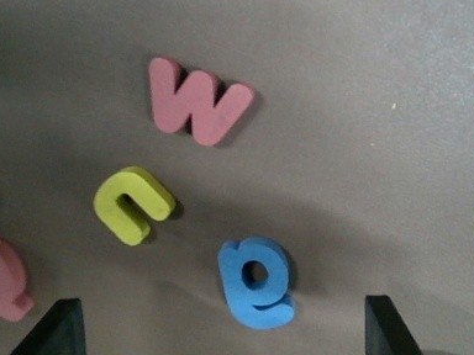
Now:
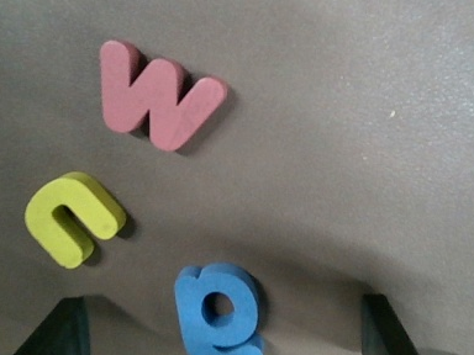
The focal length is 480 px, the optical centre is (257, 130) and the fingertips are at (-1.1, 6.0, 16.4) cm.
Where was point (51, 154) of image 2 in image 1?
[112, 152]
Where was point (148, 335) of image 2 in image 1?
[198, 298]
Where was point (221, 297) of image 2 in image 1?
[257, 265]
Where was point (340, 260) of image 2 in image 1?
[355, 231]
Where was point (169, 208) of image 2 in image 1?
[211, 193]
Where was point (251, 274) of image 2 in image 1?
[281, 245]
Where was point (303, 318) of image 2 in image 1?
[326, 281]
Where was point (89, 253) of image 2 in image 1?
[147, 232]
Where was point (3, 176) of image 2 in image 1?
[73, 172]
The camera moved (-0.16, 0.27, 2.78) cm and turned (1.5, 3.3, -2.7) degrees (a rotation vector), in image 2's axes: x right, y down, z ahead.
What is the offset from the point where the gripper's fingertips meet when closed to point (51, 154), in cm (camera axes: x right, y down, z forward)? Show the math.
Match in image 1: (112, 152)
Lens distortion: small
Without the rotation = (112, 152) rotated by (-1.5, -3.3, 2.7) degrees = (80, 157)
Parallax in x = 80 - 51 = 29 px
Pixels from centre = 80 - 257 = -177 px
Depth = (focal length * move right - pixels from centre * move ahead) / parallax = (480 * (-0.16) - (-177) * 2.78) / 29 = (-76.8 - (-492.06)) / 29 = 415.26 / 29 = 14.3 cm
Right of the camera = (x - centre x) * depth / focal length = (51 - 257) * 14.3 / 480 = -6.1 cm
Down from the camera = (y - centre y) * depth / focal length = (154 - 130) * 14.3 / 480 = 0.7 cm
From the fingertips = (right, down, depth) - fingertips = (-6.1, 0.7, 14.3) - (-1.1, 6.0, 16.4) = (-5.0, -5.3, -2.1) cm
If I closed now, would that point be between the fingertips? no
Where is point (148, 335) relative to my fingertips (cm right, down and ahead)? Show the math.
Match in image 1: (198, 298)
Lens distortion: small
Without the rotation = (198, 298) rotated by (-1.5, -3.3, 2.7) degrees = (161, 310)
Parallax in y = 310 - 335 = -25 px
Pixels from centre = 310 - 130 = 180 px
Depth = (focal length * move down - pixels from centre * move ahead) / parallax = (480 * 0.27 - 180 * 2.78) / (-25) = (129.6 - 500.4) / (-25) = -370.8 / (-25) = 14.8 cm
Right of the camera = (x - centre x) * depth / focal length = (148 - 257) * 14.8 / 480 = -3.4 cm
Down from the camera = (y - centre y) * depth / focal length = (335 - 130) * 14.8 / 480 = 6.3 cm
From the fingertips = (right, down, depth) - fingertips = (-3.4, 6.3, 14.8) - (-1.1, 6.0, 16.4) = (-2.3, 0.3, -1.6) cm
If I closed now, would that point be between the fingertips? maybe
